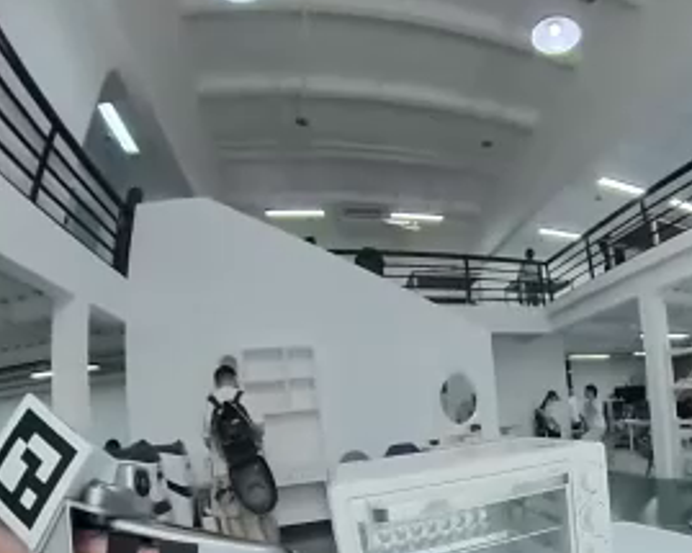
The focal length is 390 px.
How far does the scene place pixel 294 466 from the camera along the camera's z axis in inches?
143.49

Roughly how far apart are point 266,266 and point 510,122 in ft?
12.52

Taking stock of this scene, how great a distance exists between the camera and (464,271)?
232.10 inches

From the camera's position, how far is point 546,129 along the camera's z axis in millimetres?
5319

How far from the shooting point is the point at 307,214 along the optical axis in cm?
666.1

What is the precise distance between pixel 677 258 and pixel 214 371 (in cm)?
478.0

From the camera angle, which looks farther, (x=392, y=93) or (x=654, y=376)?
(x=392, y=93)

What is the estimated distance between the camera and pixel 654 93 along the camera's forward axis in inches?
140.46

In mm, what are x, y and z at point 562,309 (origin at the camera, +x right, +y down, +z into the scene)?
(3128, 347, 5258)

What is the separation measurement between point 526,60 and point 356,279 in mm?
3486

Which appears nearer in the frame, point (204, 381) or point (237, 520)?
point (237, 520)

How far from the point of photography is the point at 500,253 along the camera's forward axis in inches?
251.94

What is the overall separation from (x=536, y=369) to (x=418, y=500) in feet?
18.98

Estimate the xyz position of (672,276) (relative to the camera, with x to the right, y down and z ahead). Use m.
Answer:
(3.314, -0.260, 3.231)

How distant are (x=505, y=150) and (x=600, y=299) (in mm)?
2854

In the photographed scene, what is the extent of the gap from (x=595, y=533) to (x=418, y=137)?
622.5cm

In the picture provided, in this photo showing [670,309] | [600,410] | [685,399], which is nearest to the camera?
[685,399]

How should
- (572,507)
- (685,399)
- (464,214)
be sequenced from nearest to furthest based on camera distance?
(572,507), (685,399), (464,214)

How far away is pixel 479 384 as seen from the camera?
13.448 feet

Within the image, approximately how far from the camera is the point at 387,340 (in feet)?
13.80

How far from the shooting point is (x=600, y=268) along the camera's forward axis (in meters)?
4.84

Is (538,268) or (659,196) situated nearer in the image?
(659,196)

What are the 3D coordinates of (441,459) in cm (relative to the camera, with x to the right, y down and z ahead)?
(13.5, 28.3, 56.1)
